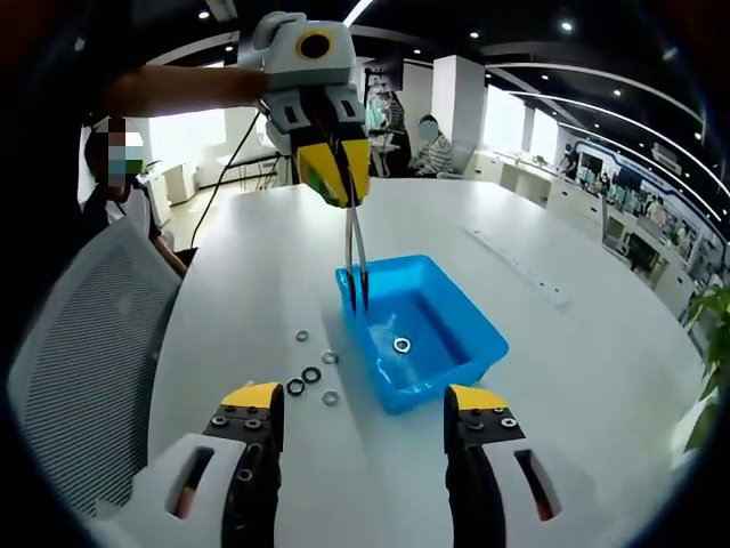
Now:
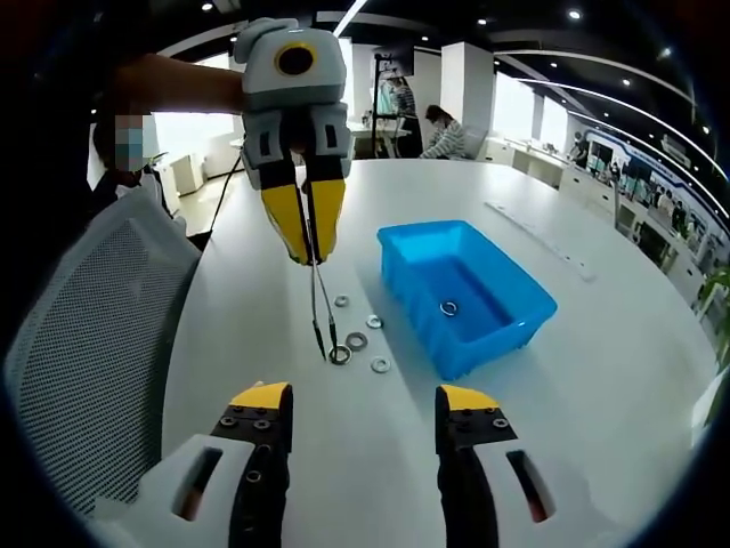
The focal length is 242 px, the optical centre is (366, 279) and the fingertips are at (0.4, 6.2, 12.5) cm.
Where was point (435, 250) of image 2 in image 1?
[396, 286]
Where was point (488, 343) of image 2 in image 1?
[435, 383]
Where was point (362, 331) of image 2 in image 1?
[317, 366]
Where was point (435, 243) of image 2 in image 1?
[395, 279]
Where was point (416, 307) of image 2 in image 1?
[367, 345]
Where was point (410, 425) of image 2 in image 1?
[357, 456]
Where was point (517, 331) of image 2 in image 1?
[467, 372]
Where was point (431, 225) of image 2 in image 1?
[392, 261]
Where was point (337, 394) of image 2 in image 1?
[293, 423]
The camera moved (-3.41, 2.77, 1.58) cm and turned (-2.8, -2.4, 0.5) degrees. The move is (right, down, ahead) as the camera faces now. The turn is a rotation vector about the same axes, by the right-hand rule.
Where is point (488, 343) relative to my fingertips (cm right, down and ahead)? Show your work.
In image 1: (435, 383)
Lens distortion: too large to triangulate
Estimated depth ≈ 14.4 cm
Right of the camera ≈ 8.2 cm
Down from the camera ≈ 4.3 cm
Offset = (right, down, depth) − fingertips = (8.2, 4.3, 14.4) − (0.4, 6.2, 12.5) = (7.8, -1.9, 1.9) cm
Between the fingers? no
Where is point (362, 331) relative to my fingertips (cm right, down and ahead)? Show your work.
In image 1: (317, 366)
Lens distortion: too large to triangulate
Estimated depth ≈ 21.7 cm
Right of the camera = (x − centre x) × depth ÷ focal length = (362 − 366) × 21.7 ÷ 242 = -0.4 cm
Down from the camera = (y − centre y) × depth ÷ focal length = (331 − 279) × 21.7 ÷ 242 = 4.7 cm
Offset = (right, down, depth) − fingertips = (-0.4, 4.7, 21.7) − (0.4, 6.2, 12.5) = (-0.8, -1.5, 9.2) cm
Between the fingers? no
